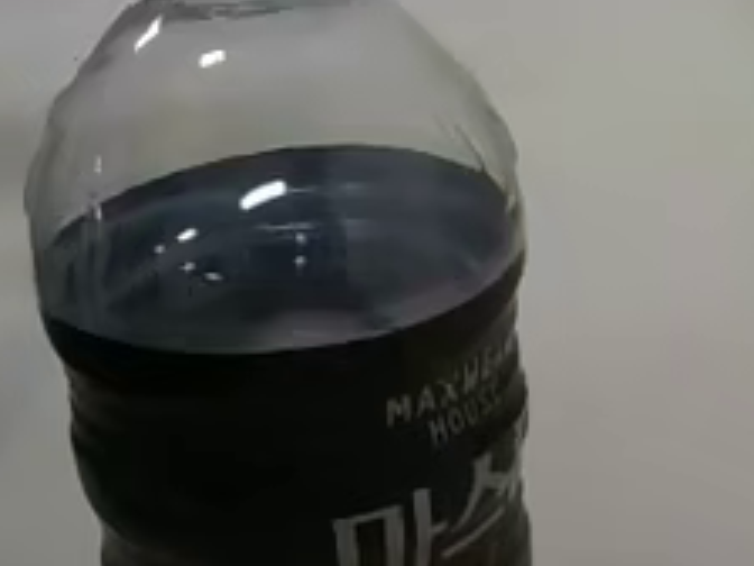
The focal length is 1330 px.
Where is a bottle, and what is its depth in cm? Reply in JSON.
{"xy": [281, 274], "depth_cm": 15.8}
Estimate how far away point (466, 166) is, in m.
0.17
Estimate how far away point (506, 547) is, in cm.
19.8
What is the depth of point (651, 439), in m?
0.35
